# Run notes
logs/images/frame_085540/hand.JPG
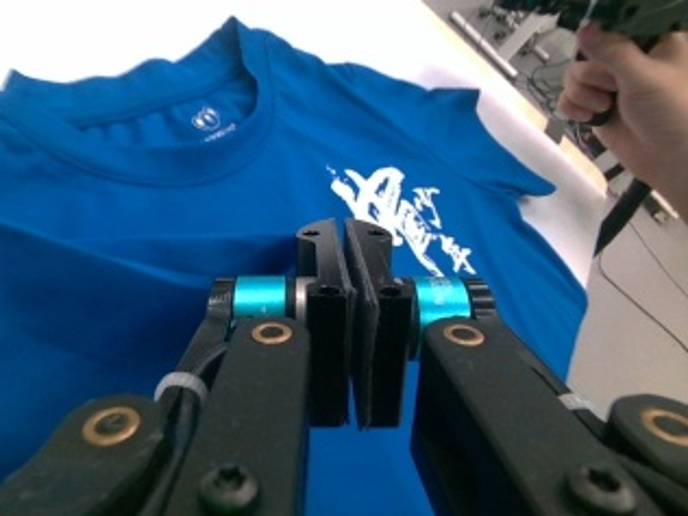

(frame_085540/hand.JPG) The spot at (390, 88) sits 32.5 cm from the camera.
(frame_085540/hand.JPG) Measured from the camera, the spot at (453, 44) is 47.0 cm away.
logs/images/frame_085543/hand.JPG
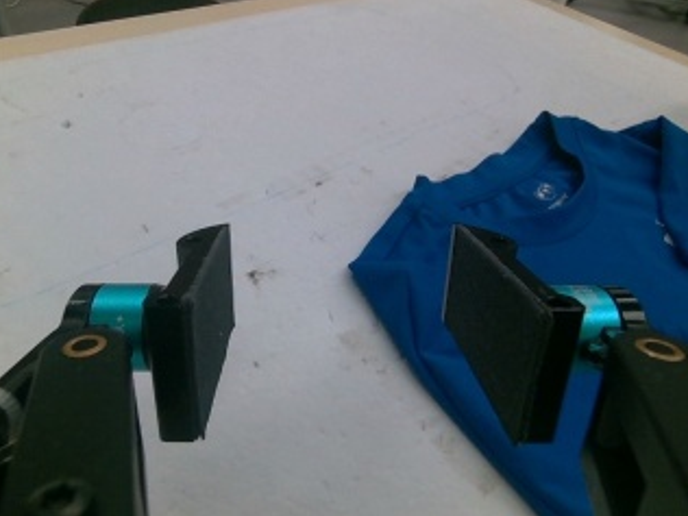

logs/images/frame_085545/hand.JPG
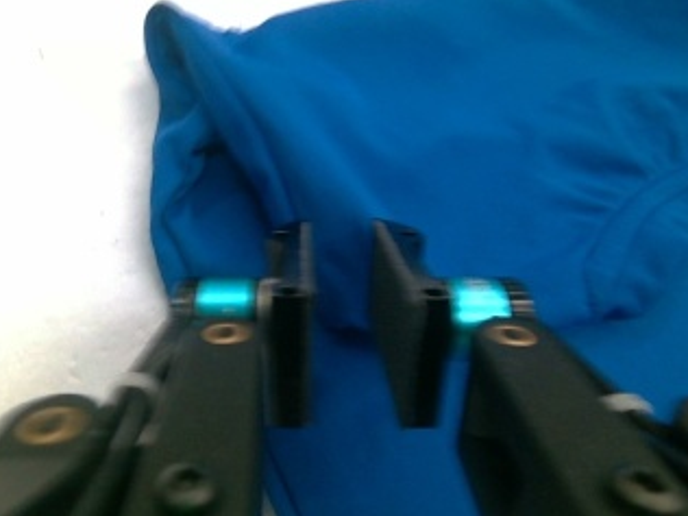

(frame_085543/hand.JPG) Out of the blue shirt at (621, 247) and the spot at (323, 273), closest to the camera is the spot at (323, 273).
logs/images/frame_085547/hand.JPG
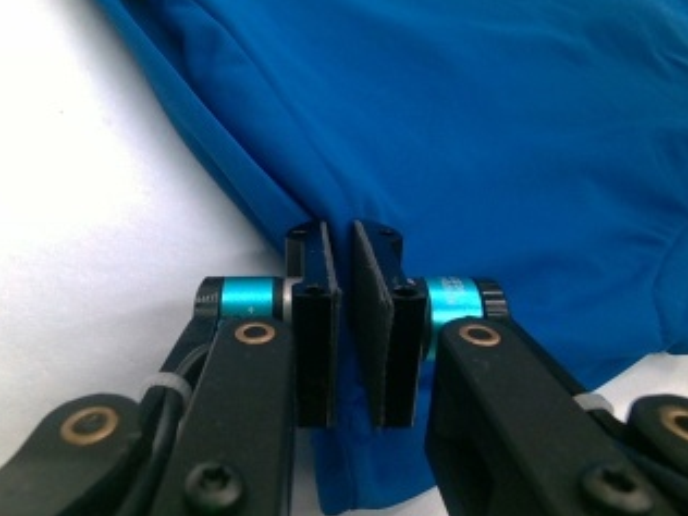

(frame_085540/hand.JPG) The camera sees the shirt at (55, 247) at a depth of 13.9 cm.
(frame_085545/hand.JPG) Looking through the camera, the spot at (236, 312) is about 7.9 cm away.
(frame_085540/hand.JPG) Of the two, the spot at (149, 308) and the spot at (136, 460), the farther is the spot at (149, 308).
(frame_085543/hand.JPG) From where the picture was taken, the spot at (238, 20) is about 39.4 cm away.
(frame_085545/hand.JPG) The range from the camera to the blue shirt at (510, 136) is 16.5 cm.
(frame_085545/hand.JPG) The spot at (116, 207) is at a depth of 12.2 cm.
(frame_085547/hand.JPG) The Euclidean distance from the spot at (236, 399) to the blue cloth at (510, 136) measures 15.0 cm.
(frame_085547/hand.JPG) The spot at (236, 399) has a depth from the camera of 5.8 cm.
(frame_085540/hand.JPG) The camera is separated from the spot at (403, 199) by 27.2 cm.
